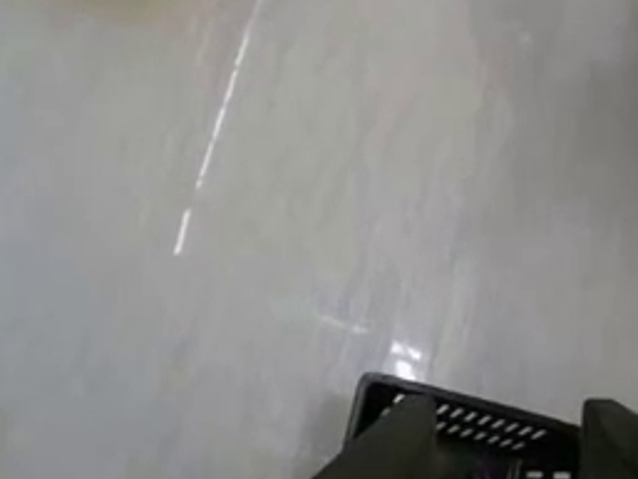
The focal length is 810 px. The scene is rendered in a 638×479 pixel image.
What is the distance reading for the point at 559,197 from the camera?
44.2cm

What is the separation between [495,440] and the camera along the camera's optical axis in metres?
0.380

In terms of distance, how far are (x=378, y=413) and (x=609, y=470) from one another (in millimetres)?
291

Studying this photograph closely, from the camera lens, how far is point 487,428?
0.369 meters

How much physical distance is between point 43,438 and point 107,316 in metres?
0.061

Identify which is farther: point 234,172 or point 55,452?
point 234,172

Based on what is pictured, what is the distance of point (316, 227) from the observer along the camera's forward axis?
42.0 cm

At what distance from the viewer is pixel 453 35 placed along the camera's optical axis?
0.461 m

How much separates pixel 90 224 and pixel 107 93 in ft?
0.226

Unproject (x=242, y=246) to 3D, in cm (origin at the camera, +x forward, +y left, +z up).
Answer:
(41.3, 3.7, -0.4)

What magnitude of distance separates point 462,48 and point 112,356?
0.252 meters

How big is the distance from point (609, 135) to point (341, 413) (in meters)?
0.225

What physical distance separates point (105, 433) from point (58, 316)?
5.9 centimetres

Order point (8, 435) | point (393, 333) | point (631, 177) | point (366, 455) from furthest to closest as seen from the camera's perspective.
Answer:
point (631, 177) → point (393, 333) → point (8, 435) → point (366, 455)

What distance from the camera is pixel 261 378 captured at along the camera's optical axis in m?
0.395

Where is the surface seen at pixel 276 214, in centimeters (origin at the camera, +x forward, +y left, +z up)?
(41.9, 2.0, 1.2)

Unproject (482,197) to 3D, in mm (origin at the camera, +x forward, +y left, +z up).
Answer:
(436, -90, 23)

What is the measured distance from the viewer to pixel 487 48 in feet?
1.516

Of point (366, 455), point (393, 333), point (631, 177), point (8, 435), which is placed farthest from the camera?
point (631, 177)

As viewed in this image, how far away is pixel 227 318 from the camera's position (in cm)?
40.2

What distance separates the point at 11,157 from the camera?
41.1 cm

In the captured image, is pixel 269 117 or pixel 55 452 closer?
pixel 55 452

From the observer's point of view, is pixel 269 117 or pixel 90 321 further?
pixel 269 117
